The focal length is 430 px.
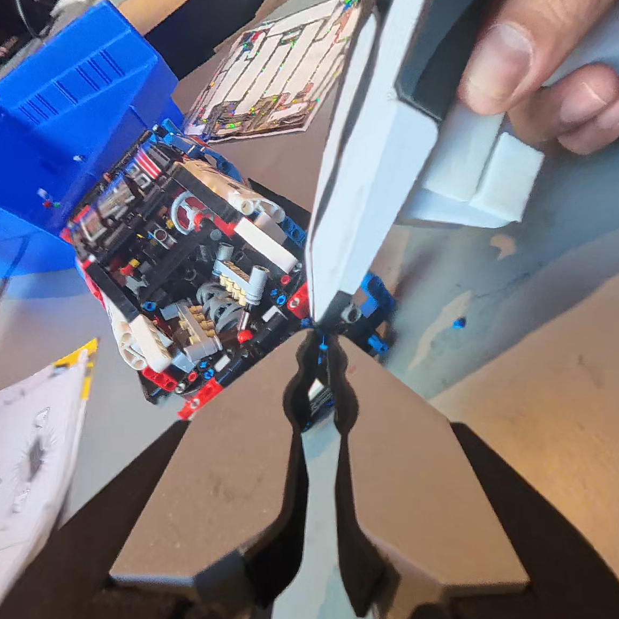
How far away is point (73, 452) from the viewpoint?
0.887ft

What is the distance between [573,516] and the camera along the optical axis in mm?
118

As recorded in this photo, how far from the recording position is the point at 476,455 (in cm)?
8.1

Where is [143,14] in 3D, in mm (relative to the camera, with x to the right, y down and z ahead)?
(-168, -292, 512)

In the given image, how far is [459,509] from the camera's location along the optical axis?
0.228ft

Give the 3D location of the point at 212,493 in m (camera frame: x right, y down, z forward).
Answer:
(-0.017, 0.034, 0.074)

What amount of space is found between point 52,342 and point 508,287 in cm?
36.0

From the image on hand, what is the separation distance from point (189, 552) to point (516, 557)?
0.052 metres

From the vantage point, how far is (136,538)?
6.6 cm

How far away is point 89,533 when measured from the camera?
0.067 metres

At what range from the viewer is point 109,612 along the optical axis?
5.5cm

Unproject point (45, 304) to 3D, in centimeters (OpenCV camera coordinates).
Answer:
(-25.0, 0.2, 42.7)

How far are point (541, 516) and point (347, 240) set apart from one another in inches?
3.39

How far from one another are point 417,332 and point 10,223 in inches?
13.22

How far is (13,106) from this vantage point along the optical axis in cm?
57.9

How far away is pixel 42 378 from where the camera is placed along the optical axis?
1.141ft
